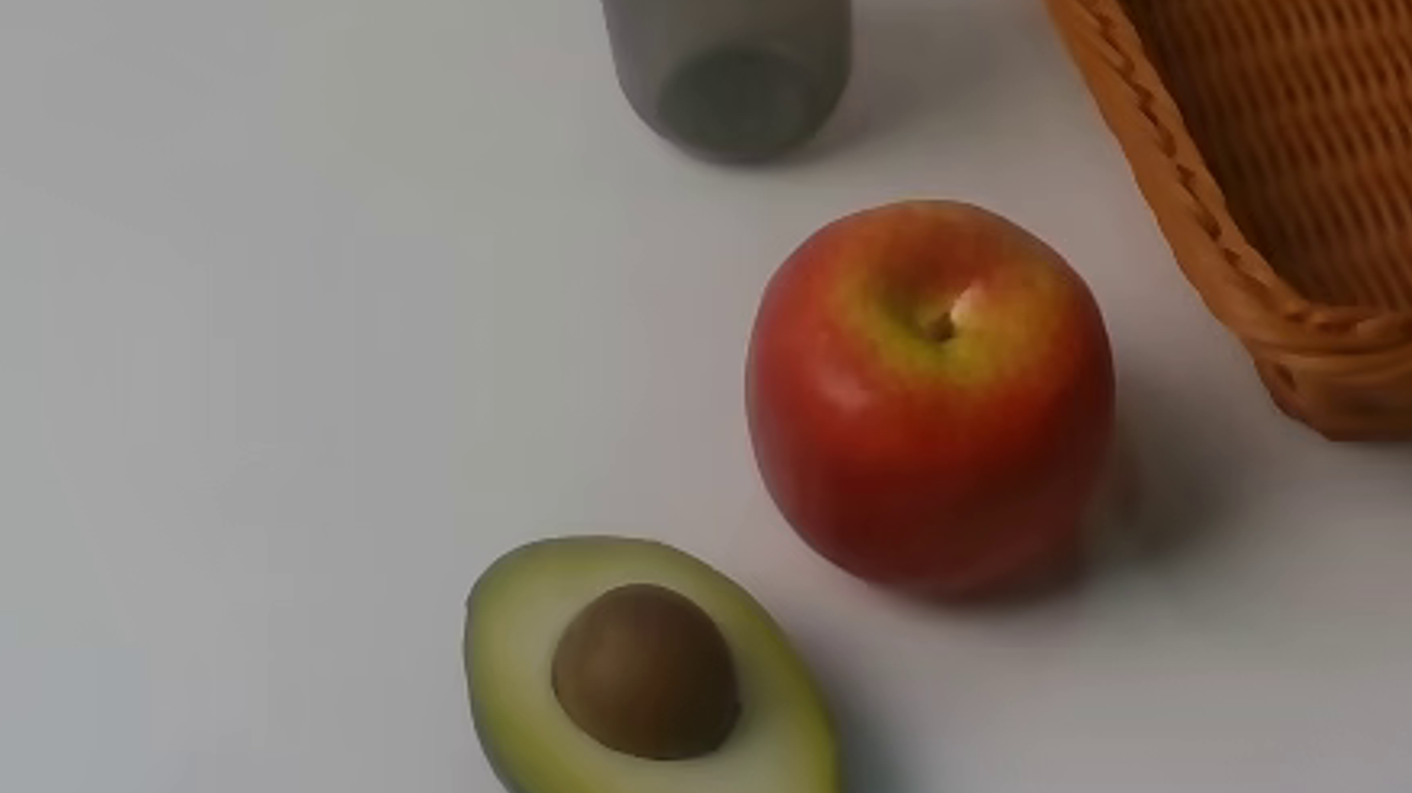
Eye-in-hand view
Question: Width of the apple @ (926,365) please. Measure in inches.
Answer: 2.9

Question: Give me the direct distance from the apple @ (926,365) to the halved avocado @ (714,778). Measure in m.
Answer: 0.088

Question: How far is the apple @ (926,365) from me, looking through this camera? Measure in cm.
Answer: 37.9

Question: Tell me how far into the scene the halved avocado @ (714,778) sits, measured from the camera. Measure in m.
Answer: 0.361

